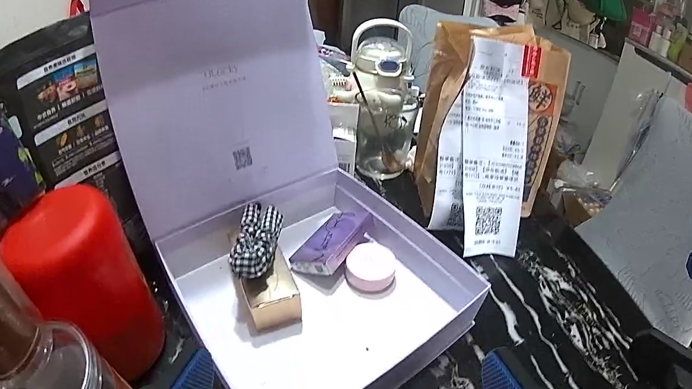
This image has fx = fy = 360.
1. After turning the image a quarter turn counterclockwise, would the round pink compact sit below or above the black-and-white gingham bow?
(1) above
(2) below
(1) above
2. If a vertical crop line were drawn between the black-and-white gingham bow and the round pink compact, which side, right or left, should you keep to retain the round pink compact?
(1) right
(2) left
(1) right
